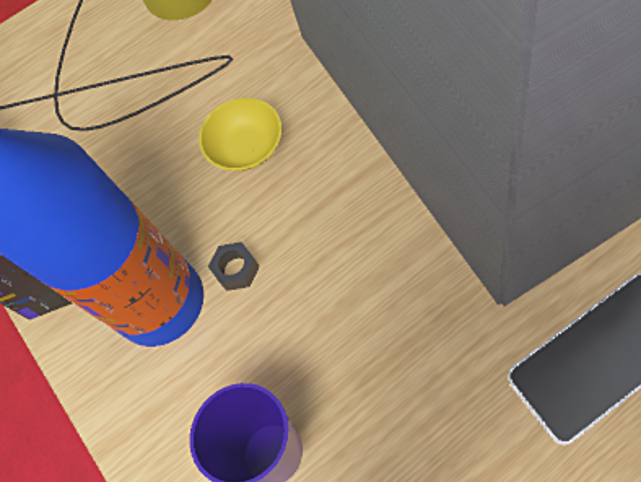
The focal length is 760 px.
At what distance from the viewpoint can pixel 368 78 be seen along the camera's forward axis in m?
0.65

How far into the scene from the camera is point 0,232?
1.641ft

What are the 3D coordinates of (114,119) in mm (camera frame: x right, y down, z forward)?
(-219, -130, 830)

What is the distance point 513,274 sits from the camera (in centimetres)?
60.3

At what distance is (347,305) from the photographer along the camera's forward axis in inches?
27.49

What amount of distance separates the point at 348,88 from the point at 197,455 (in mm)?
374

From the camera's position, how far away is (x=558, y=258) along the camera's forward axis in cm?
63.7

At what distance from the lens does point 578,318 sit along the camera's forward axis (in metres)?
0.65

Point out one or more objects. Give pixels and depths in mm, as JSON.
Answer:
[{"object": "phone", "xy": [602, 359], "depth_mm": 628}, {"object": "cup", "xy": [244, 438], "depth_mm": 654}]

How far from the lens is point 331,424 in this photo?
65.9 cm

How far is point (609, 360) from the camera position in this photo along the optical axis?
62.6 centimetres

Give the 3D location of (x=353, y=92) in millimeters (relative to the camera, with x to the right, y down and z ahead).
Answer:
(33, -146, 736)
